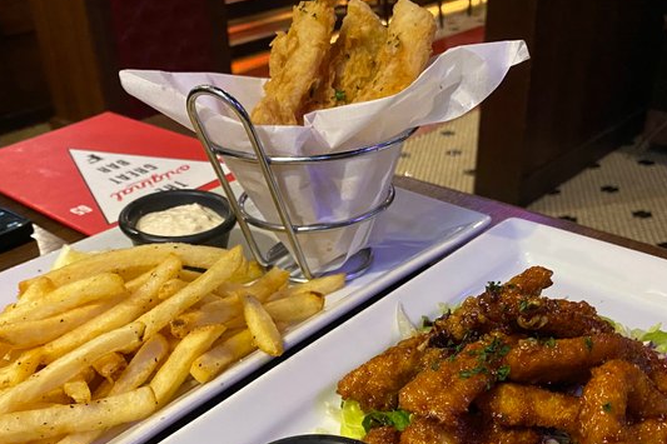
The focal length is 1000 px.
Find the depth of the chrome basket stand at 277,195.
465 mm.
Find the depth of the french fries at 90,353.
407 mm.
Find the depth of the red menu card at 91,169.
621 mm.
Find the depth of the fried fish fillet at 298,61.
472 mm.
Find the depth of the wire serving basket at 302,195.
471 mm.
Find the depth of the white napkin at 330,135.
449 mm.
